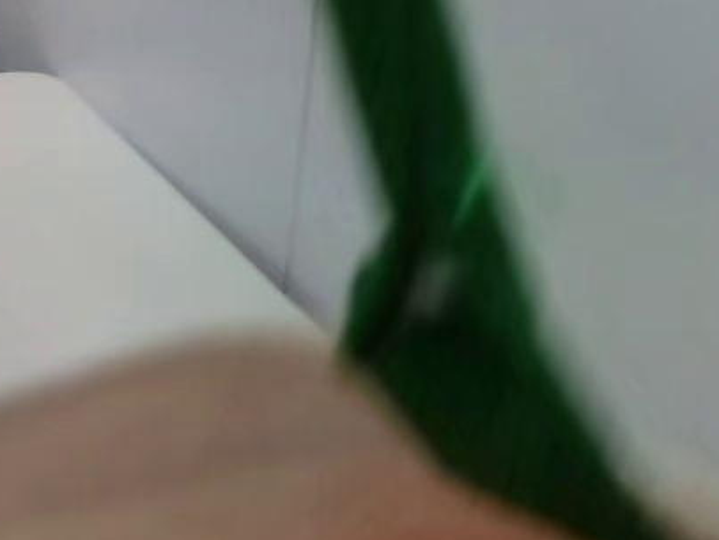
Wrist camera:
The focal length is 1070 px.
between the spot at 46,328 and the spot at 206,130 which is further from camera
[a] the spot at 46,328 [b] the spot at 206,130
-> b
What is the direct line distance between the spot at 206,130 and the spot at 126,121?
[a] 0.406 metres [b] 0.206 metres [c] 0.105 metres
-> c
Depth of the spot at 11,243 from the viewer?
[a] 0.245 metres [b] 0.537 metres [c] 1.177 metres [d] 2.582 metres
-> b
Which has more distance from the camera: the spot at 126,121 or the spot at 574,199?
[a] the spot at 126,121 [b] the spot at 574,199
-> a
